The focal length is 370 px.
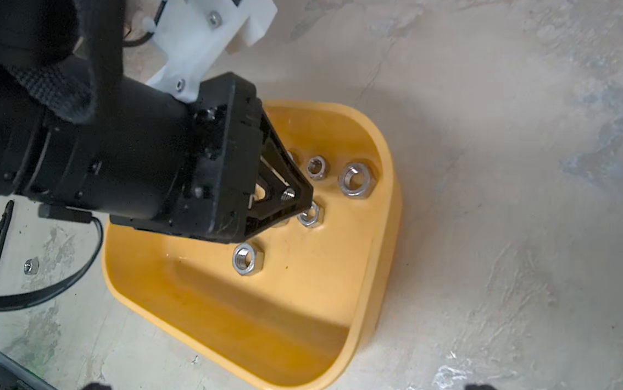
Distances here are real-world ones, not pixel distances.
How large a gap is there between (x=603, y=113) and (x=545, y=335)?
122 mm

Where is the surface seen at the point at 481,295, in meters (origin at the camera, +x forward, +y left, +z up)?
(0.232, -0.102, -0.057)

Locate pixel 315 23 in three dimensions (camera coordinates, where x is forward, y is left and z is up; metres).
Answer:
(0.338, -0.002, 0.144)

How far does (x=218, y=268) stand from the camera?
1.097 feet

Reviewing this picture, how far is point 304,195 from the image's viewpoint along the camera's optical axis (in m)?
0.23

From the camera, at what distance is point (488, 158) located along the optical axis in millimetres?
246

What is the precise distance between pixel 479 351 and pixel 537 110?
0.462ft

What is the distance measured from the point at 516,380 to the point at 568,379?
0.02 metres

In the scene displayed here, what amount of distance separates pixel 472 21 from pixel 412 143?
8.8 cm

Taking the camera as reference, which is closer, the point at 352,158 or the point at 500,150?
the point at 500,150

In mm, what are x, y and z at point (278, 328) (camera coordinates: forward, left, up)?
(288, 27, -97)

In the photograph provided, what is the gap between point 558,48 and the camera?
0.24 metres

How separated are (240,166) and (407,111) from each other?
16.6 cm

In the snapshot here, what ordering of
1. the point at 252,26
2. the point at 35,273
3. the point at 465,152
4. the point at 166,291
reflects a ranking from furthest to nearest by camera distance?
1. the point at 35,273
2. the point at 166,291
3. the point at 465,152
4. the point at 252,26

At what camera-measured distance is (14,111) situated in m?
0.11

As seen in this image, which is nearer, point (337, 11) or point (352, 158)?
point (352, 158)

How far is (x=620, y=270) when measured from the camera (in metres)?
0.20

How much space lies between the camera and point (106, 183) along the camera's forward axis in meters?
0.14

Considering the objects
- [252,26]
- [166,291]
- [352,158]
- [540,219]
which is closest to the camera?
[252,26]

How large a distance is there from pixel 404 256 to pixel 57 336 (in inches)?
16.87

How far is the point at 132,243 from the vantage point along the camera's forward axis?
0.34m

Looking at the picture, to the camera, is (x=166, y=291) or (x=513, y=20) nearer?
(x=513, y=20)

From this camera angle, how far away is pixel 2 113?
0.357 ft
